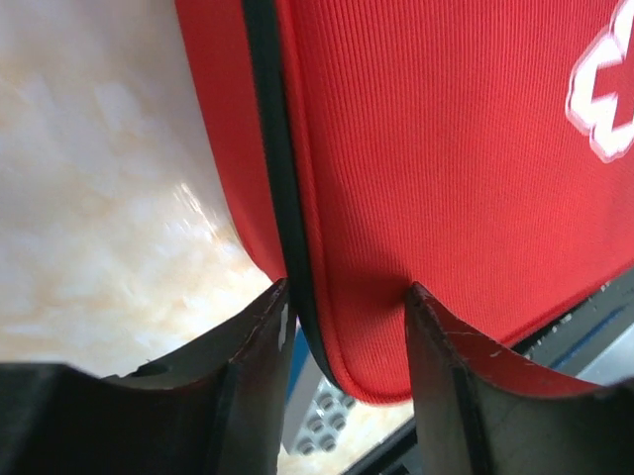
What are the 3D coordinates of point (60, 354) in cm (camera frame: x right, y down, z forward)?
(-11.5, 5.3, 20.0)

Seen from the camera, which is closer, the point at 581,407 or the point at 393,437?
the point at 581,407

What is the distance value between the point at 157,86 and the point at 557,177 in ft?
0.511

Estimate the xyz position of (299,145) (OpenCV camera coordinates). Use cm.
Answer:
(-0.4, -2.2, 10.3)

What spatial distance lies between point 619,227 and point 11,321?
10.49 inches

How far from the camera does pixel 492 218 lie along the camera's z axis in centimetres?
14.1

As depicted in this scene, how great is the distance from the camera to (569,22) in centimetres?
11.8

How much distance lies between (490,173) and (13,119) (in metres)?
0.165

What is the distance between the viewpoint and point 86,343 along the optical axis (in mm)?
204

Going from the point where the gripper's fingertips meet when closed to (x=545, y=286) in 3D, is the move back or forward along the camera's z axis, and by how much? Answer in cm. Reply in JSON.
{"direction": "forward", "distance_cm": 2.7}

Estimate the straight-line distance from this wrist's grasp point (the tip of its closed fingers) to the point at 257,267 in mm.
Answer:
90

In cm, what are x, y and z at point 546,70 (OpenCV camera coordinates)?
(6.9, -5.0, 12.2)

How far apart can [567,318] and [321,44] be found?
17.47 inches

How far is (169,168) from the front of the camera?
0.619 ft

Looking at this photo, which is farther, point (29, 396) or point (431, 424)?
point (431, 424)

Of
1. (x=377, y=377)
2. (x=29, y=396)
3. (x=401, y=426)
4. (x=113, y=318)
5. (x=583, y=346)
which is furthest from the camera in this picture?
(x=583, y=346)

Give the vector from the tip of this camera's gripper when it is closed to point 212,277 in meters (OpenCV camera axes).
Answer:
(-0.063, 0.001, 0.071)

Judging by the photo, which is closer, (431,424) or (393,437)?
(431,424)

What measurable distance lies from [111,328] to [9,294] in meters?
0.043

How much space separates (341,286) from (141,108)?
11.1 centimetres

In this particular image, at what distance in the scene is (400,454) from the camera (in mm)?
381

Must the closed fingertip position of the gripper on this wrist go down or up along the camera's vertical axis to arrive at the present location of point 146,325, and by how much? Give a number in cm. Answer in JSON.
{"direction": "down", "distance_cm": 2.3}

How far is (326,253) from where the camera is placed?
120 millimetres

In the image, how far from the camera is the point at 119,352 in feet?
0.700

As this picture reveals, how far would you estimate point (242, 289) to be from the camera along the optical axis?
231 mm

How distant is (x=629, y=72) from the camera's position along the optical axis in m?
0.139

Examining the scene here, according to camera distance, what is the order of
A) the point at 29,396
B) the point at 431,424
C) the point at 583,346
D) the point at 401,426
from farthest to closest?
the point at 583,346 → the point at 401,426 → the point at 431,424 → the point at 29,396
